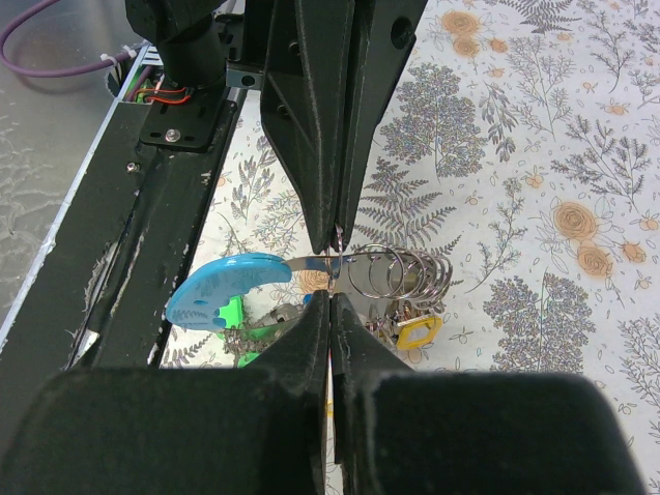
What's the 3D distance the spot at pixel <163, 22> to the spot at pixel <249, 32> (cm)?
21.4 centimetres.
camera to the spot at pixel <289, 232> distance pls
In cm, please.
36.3 centimetres.
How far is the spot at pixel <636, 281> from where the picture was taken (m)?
0.341 metres.
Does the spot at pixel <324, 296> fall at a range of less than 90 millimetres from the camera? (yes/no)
No.
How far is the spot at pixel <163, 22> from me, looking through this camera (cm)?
33.9 centimetres.
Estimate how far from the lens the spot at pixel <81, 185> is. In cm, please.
38.0 centimetres.
